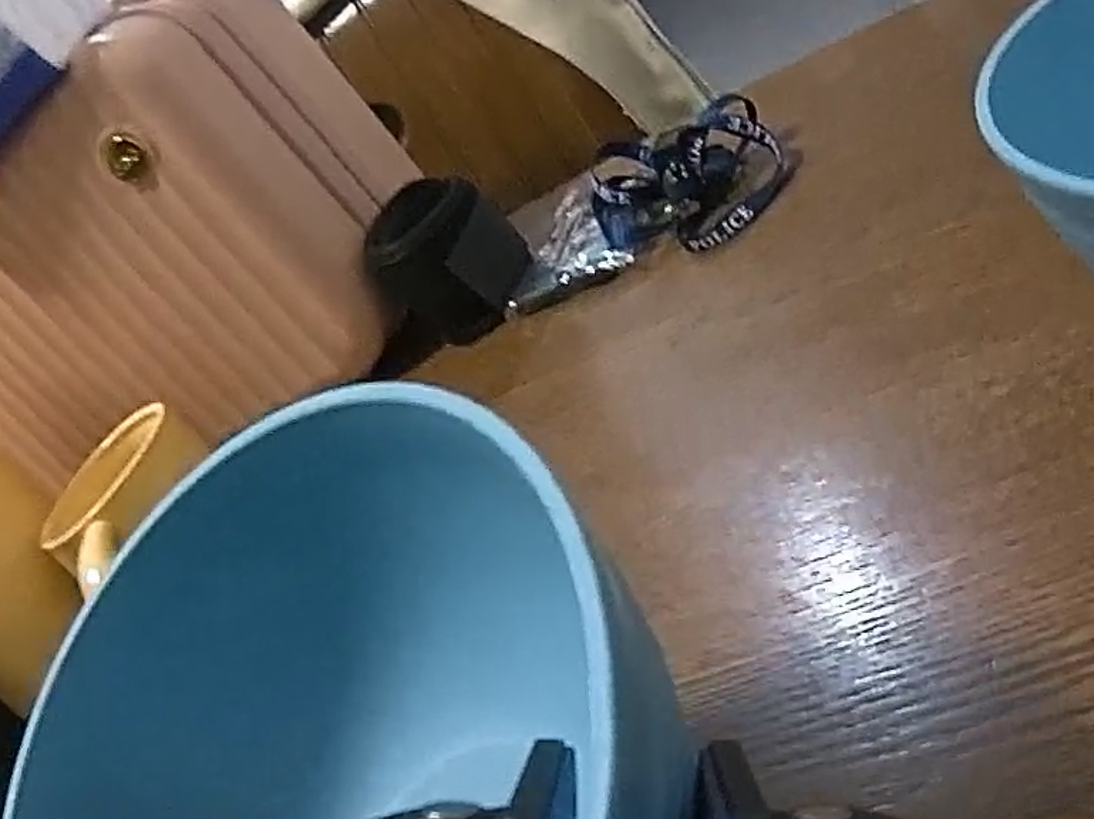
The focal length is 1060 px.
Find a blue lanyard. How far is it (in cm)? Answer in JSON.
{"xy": [680, 181], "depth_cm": 45.2}
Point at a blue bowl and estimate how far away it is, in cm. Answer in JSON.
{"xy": [347, 630], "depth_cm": 20.2}
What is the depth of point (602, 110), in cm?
68.8
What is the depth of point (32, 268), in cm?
49.0
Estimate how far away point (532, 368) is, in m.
0.452
